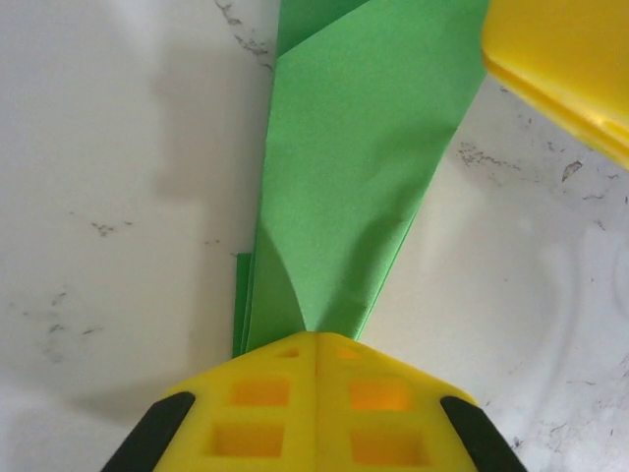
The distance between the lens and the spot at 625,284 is 0.177 m.
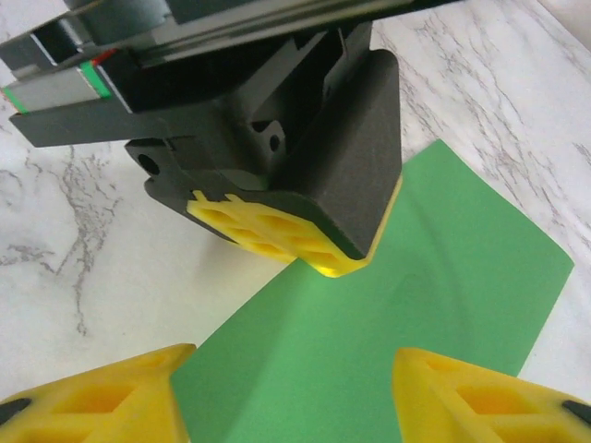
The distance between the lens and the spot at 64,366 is 0.101 m.
